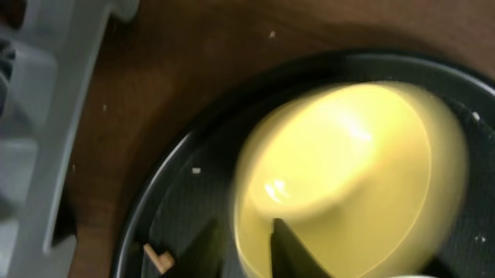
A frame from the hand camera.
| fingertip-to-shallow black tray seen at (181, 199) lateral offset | left by 4.6 centimeters |
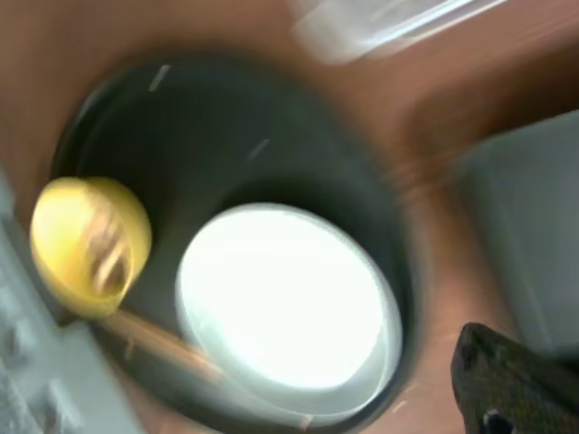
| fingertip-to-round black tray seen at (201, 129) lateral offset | left by 1.7 centimeters |
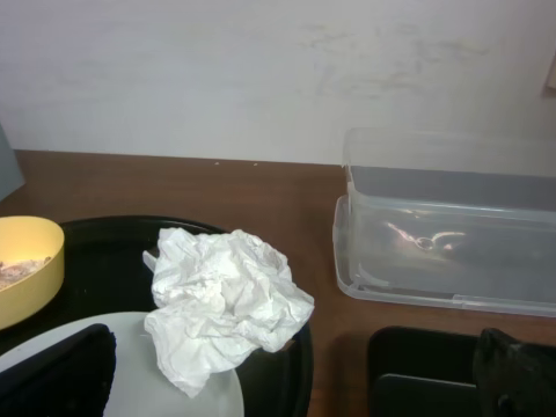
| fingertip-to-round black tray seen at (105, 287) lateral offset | left by 17.4 centimeters |
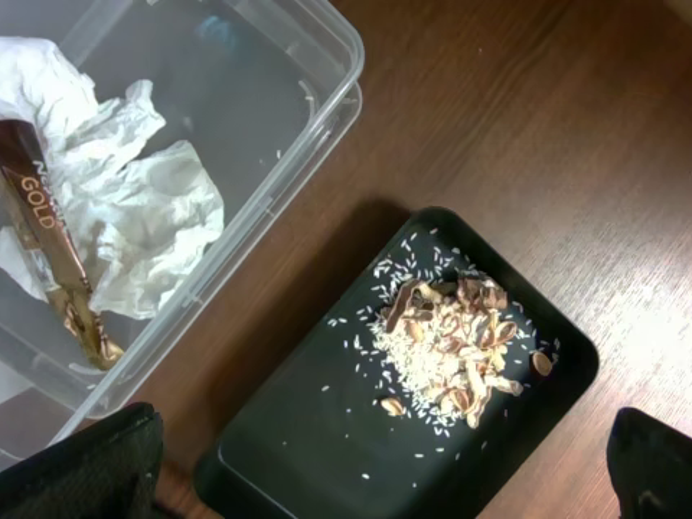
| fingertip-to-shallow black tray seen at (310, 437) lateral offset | left by 5.8 centimeters |
